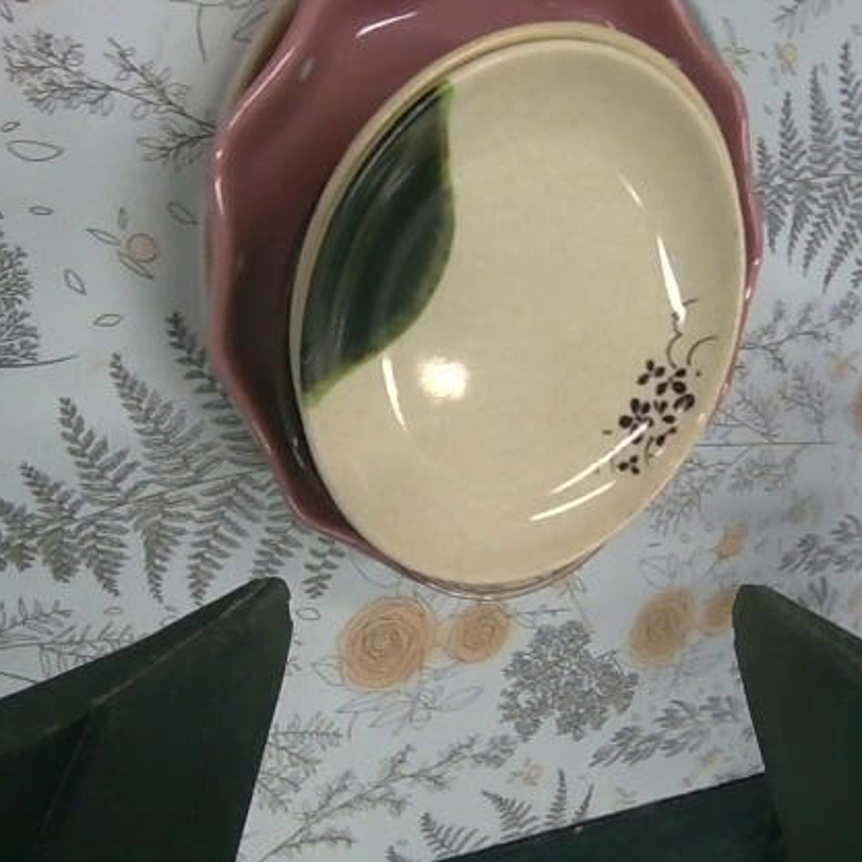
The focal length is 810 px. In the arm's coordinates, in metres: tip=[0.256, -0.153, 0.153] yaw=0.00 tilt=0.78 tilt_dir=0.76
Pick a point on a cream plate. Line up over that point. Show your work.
Cream plate: at (521, 278)
Going straight down, the gripper lands at: (343, 487)
Error right in the image: about 0.061 m
Error up in the image: about 0.048 m
Image right, in the arm's axes = (cos(yaw), sin(yaw)) = (cos(0.00), sin(0.00)) = (1.000, 0.000)
Image up, in the arm's axes = (-sin(yaw), cos(yaw)) = (0.000, 1.000)
Move = error right * image right + error up * image up = 0.061 * (1.000, 0.000) + 0.048 * (0.000, 1.000) = (0.061, 0.048) m
New position = tip + move = (0.256, -0.153) + (0.061, 0.048) = (0.317, -0.105) m
Length of the move = sqrt(0.061^2 + 0.048^2) = 0.078 m
Already lined up (within 0.02 m)? 0.078 >= 0.02, so no
